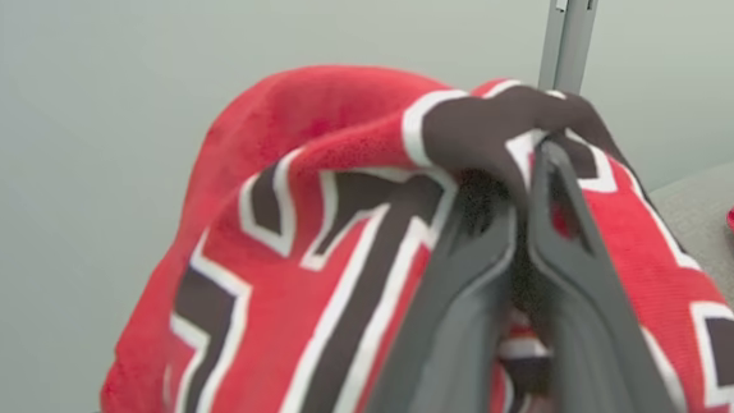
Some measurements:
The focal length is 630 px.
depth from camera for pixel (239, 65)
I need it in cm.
59.1

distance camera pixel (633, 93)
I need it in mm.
863

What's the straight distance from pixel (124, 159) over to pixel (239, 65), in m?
0.126

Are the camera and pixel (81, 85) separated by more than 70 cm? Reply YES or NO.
NO

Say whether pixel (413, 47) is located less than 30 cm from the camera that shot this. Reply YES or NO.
NO

